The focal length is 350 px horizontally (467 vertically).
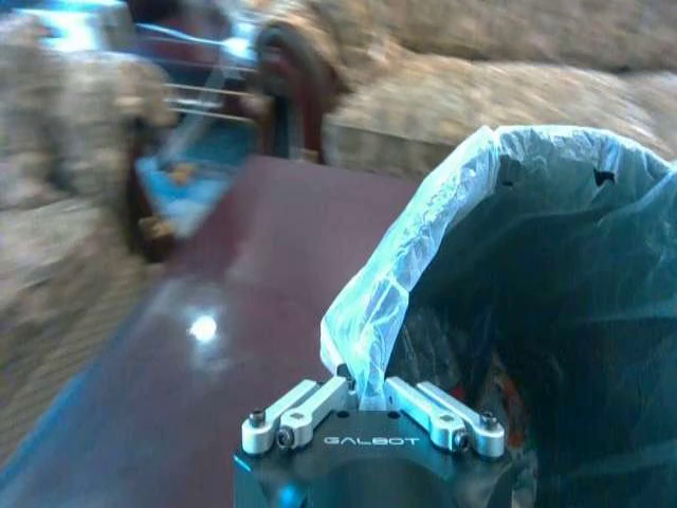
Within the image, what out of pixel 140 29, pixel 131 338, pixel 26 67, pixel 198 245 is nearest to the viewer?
pixel 131 338

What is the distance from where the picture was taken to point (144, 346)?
0.578 m

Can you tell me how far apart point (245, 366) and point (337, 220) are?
344 mm

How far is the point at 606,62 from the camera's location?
1384 millimetres

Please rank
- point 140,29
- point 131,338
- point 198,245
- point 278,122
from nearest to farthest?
1. point 131,338
2. point 198,245
3. point 278,122
4. point 140,29

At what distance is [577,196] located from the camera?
0.822 feet

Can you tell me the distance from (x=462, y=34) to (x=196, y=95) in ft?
4.008

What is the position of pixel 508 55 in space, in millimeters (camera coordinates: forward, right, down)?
(1480, 717, -650)

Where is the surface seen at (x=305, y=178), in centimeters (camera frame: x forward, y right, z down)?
(91.3, -9.9, -15.5)

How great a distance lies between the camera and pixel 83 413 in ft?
1.622

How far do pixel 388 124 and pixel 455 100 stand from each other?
268 millimetres

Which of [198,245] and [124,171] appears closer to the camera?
[198,245]

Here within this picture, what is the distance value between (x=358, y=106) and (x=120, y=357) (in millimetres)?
998

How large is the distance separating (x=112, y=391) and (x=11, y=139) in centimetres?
74.5

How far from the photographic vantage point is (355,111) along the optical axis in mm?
1276

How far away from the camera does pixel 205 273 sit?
2.297 feet

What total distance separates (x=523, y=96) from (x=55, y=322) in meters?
1.530

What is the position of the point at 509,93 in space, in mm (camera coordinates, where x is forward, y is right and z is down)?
(1262, 615, -449)

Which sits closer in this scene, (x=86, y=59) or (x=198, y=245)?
(x=198, y=245)

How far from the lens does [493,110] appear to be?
1.198 metres

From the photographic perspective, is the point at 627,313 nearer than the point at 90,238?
Yes

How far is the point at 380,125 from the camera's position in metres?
1.236

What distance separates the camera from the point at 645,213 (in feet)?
0.763
